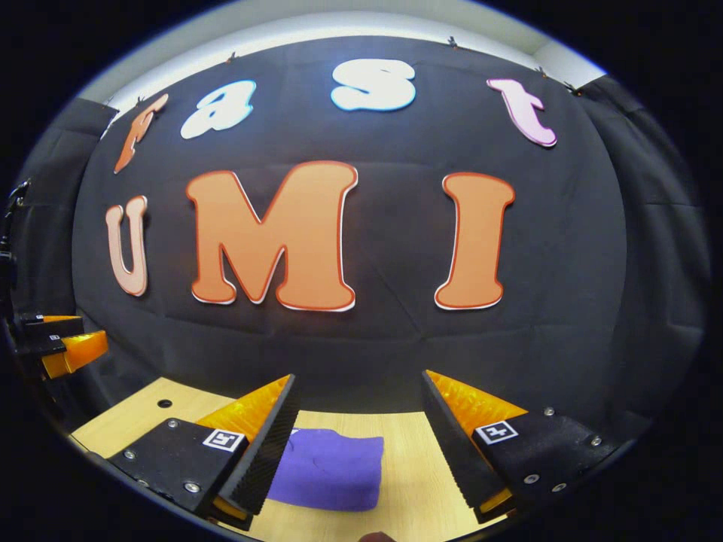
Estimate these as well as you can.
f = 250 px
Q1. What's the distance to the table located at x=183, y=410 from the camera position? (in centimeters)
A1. About 45.8cm

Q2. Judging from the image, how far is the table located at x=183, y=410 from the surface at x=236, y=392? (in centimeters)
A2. About 21.1cm

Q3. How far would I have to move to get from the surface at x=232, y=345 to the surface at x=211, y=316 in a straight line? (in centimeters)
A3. About 9.4cm

